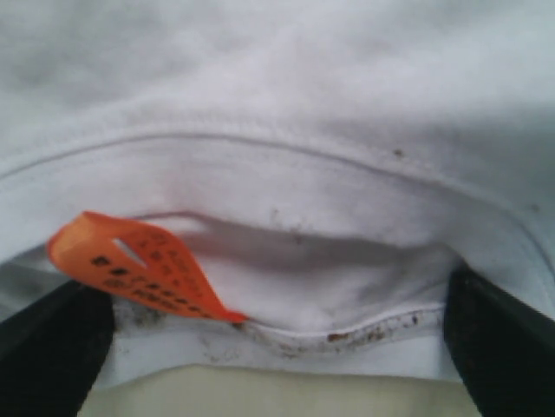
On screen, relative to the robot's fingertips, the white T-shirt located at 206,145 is higher.
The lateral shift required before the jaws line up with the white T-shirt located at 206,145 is 1.7 centimeters to the left.
